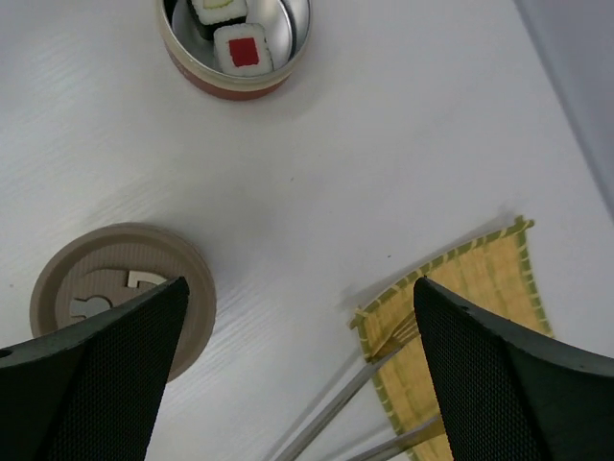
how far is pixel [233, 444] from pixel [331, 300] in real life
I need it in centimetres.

about 15.6 centimetres

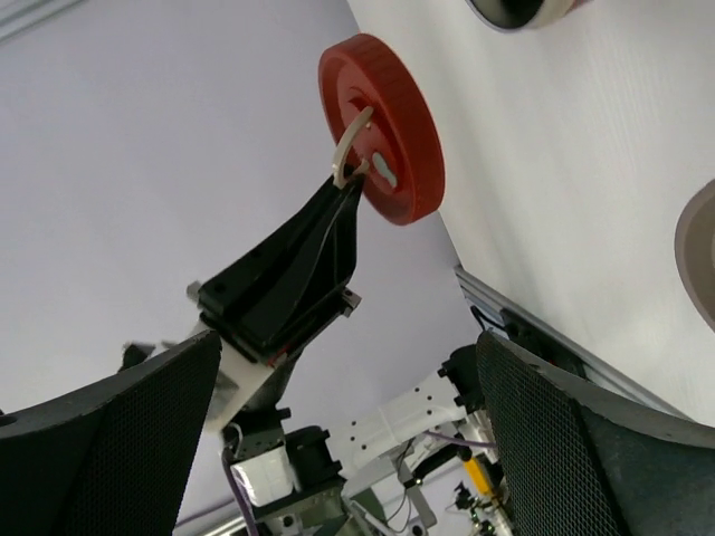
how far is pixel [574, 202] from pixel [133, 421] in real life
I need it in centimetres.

about 39.2 centimetres

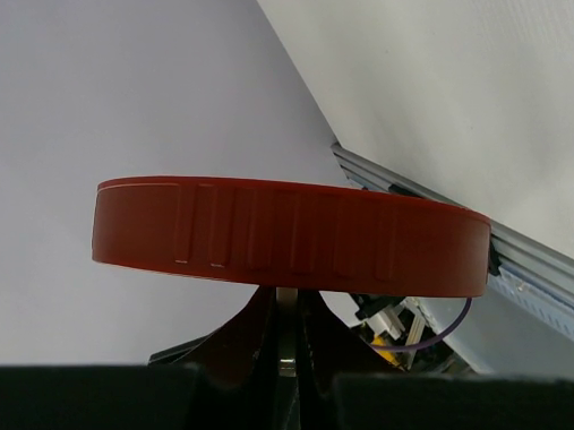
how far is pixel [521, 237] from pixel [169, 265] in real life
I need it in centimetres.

about 40.6 centimetres

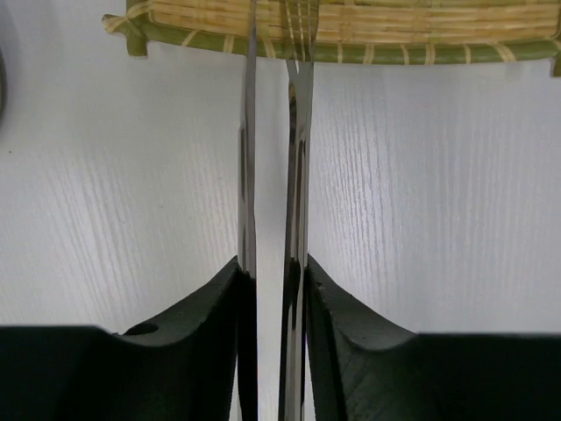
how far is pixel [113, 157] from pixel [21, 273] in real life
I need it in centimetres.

about 9.9 centimetres

